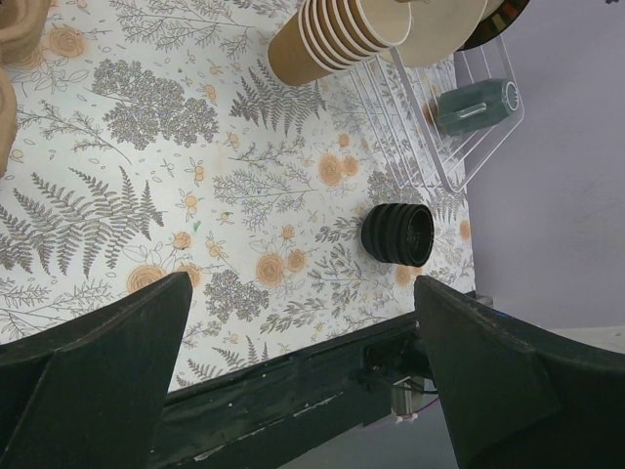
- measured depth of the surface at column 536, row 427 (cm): 7.1
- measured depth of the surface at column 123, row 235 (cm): 37.3
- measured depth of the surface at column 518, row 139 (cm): 73.2
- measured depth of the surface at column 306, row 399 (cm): 50.1
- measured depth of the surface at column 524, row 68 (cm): 71.3
